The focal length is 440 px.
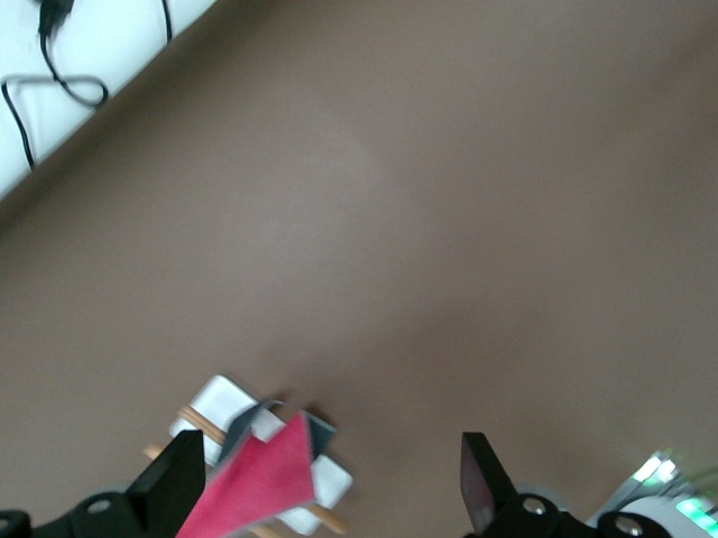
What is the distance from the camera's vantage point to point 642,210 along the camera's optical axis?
2.093 ft

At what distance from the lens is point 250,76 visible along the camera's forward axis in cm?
58.9

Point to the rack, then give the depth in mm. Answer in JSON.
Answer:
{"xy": [218, 402], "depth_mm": 587}

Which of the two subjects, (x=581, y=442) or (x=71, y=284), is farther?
(x=581, y=442)

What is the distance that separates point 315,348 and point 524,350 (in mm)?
300

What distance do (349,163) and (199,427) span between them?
38.6 cm

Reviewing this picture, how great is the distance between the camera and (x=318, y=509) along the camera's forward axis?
0.514 meters

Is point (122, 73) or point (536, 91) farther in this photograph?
point (536, 91)

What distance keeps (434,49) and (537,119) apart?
178mm

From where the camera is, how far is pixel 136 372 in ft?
1.917

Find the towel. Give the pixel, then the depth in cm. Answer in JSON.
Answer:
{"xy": [265, 483], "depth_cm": 50.2}

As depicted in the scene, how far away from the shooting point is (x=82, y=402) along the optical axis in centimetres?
57.9

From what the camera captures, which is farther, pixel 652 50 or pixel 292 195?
pixel 652 50

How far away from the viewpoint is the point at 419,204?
61.1 cm

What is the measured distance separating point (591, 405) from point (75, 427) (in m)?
0.726

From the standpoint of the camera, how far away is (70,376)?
0.577 meters

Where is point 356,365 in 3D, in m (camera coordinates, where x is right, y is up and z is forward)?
(-0.009, -0.129, 0.608)

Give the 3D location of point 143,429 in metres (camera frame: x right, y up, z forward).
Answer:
(-0.298, -0.212, 0.586)

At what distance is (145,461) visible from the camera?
0.587m
